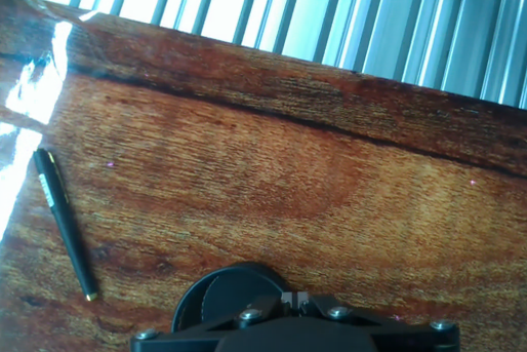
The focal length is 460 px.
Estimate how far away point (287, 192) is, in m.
0.43
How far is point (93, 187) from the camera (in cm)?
42.1
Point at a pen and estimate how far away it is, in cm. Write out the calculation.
Location: (44, 160)
Opposite edges: (40, 149), (92, 299)
Apparent span = √((92 - 40)² + (299 - 149)²) = 159 px
Physical span ≈ 14.1 cm
Distance = focal length · physical span / apparent span = 460 · 14.1 / 159 = 40.8 cm
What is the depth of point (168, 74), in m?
0.44
